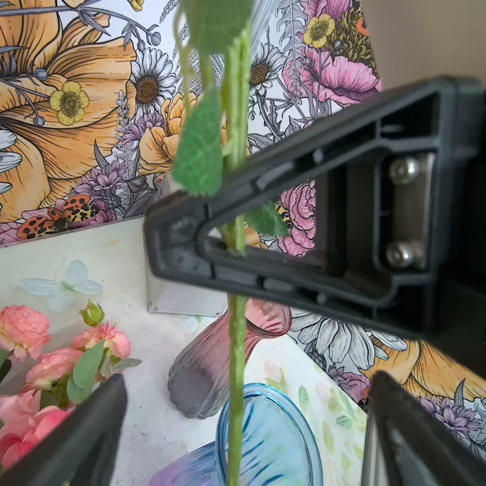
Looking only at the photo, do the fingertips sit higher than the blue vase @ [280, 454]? yes
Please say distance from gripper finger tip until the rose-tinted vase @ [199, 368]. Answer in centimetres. 33.8
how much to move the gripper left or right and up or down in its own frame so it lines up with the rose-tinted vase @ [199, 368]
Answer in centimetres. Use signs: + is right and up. [-7.6, -25.3]
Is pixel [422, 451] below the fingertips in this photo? yes
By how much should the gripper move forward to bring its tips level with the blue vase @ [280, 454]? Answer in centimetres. 7.8
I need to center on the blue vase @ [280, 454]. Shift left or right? right
